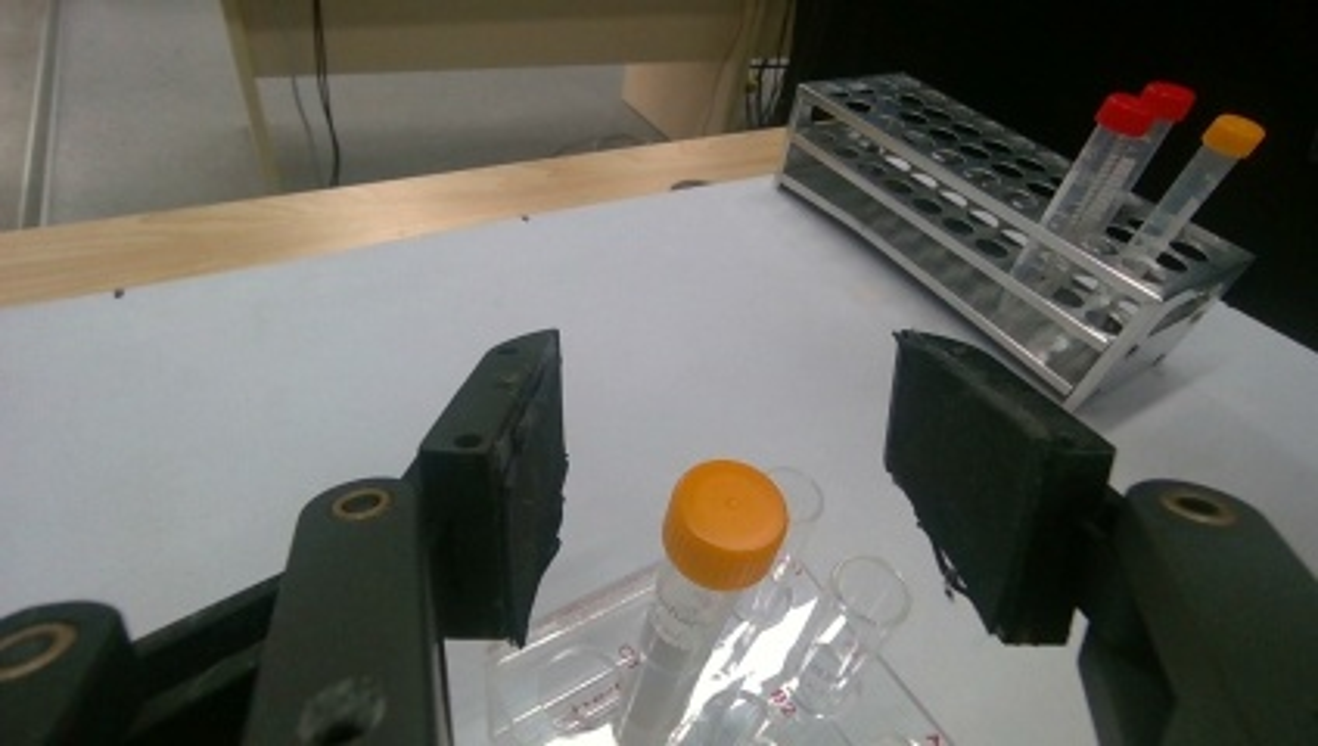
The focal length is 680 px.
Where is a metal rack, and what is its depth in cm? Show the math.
Location: (946, 163)
Opposite edges: (791, 139), (1180, 341)
Size in the image = sqrt((1180 - 791)**2 + (341 - 139)**2) = 438 px
Physical size ~ 25.1 cm
Depth = focal length * physical size / size in the image = 680 * 25.1 / 438 = 39.0 cm
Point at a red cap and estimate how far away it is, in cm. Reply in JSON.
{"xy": [1123, 116], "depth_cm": 29.1}
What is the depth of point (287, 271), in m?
0.333
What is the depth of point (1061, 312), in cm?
33.0
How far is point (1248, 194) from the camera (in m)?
0.858
